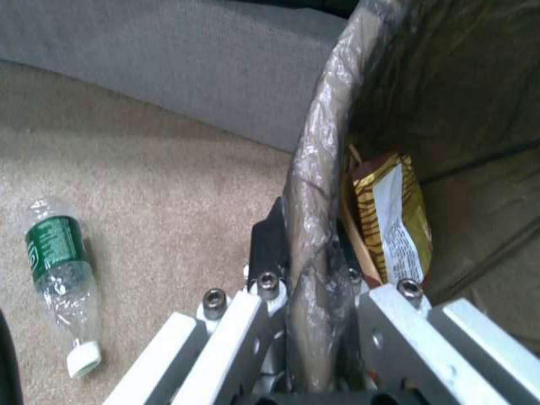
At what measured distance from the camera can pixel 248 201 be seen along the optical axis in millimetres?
468

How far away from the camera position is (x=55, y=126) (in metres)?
0.465

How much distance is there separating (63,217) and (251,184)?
0.274 m

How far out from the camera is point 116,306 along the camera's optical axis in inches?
14.94

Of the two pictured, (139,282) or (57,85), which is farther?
(57,85)

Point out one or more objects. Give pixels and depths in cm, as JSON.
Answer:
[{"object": "green label", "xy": [55, 242], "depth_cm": 35.2}]

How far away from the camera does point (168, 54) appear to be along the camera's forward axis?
1.371 feet

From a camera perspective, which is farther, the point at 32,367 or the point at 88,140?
the point at 88,140

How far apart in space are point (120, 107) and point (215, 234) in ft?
0.841

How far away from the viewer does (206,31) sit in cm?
38.1

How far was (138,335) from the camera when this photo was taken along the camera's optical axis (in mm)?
368

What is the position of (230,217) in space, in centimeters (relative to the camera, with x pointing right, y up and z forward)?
(-6.2, -1.7, 45.1)

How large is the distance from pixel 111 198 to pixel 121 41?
0.184 m

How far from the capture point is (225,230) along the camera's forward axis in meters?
0.441

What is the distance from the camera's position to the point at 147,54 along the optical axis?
427 mm

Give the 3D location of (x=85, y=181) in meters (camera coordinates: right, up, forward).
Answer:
(-0.293, 0.026, 0.438)

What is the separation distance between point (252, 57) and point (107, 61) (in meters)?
0.262
